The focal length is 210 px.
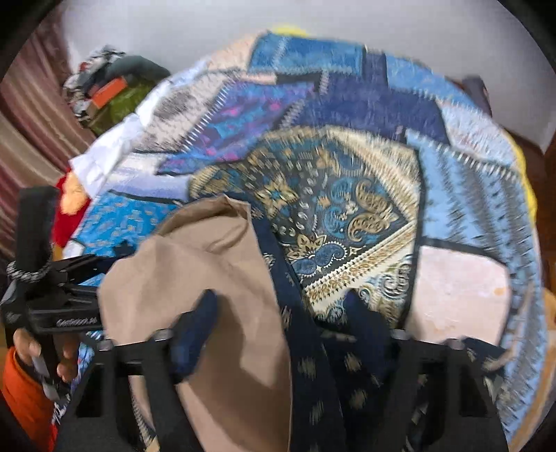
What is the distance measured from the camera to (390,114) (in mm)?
206

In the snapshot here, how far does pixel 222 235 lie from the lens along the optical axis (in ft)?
0.49

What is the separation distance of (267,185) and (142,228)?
22.3 cm

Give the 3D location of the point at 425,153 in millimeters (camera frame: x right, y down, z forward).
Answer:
(146, -82, 166)

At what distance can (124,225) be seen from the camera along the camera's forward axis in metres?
0.29

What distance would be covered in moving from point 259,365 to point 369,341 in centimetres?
6.1

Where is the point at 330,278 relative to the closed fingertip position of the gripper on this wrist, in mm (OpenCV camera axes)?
(34, -6, 16)

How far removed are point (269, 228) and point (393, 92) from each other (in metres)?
0.29

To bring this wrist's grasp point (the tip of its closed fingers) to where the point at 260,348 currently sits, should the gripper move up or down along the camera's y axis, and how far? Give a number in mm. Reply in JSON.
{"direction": "down", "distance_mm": 25}

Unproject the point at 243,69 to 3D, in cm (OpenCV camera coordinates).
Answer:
(-8.3, -37.3, 37.0)

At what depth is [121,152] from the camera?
40.1 cm

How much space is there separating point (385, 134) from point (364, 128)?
2.3cm

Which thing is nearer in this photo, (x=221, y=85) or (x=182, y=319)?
(x=182, y=319)

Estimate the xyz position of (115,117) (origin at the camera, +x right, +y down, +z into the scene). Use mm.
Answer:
(-1055, -748, 898)

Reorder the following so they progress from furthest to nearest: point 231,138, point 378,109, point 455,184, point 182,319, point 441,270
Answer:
1. point 231,138
2. point 378,109
3. point 455,184
4. point 441,270
5. point 182,319

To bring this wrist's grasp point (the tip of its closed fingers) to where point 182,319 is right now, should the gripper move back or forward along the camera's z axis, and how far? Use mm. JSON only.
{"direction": "back", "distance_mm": 47}

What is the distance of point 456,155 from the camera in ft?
0.55

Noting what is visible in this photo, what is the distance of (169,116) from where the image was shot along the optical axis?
0.37 metres

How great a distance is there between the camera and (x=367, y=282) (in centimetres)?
13.7

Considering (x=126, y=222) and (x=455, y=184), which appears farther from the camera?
(x=126, y=222)

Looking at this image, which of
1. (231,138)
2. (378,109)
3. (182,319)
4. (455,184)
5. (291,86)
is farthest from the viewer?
(291,86)

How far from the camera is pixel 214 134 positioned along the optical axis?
0.32 metres

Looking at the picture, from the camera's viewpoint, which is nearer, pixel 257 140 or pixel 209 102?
pixel 257 140

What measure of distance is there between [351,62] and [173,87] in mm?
448

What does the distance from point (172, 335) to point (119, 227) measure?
0.32 meters

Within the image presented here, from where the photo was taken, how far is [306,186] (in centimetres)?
16.9

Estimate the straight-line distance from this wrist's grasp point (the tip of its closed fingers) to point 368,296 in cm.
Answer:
6.0
